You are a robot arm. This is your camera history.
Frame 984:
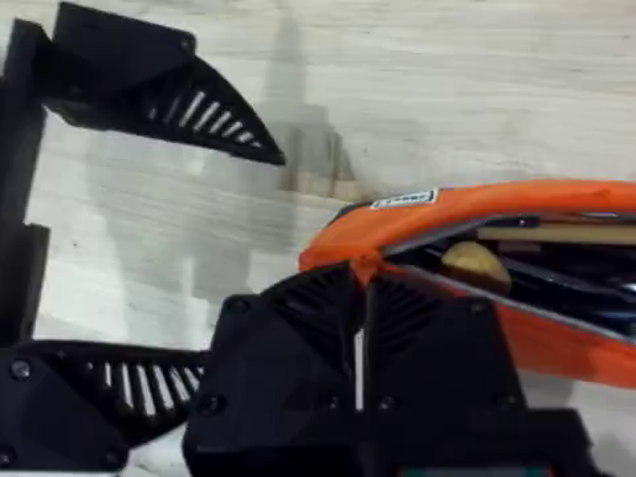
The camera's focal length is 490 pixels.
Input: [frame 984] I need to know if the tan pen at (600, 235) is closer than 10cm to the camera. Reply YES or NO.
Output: NO
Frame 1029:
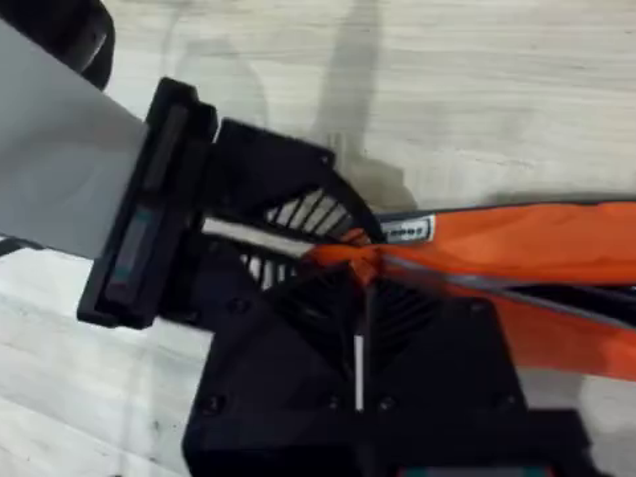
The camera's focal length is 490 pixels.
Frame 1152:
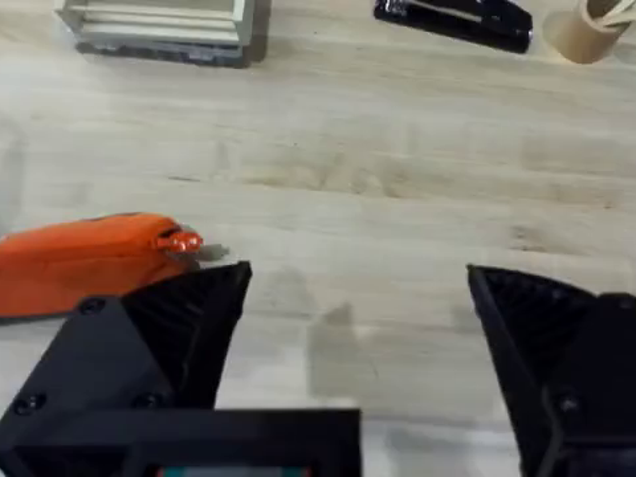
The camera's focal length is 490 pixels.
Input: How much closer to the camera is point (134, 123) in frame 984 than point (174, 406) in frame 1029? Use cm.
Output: 17.2
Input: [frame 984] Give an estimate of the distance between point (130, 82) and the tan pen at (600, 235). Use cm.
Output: 21.1
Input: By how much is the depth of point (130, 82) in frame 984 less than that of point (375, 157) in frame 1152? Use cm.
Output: 32.4
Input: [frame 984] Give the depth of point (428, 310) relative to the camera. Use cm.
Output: 14.6
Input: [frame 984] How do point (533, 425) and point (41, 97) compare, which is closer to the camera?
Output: point (533, 425)
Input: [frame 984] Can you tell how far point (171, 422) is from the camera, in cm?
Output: 20.6
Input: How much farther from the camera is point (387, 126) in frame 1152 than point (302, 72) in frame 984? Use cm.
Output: 18.6
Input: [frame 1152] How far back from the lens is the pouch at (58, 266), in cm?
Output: 42.4
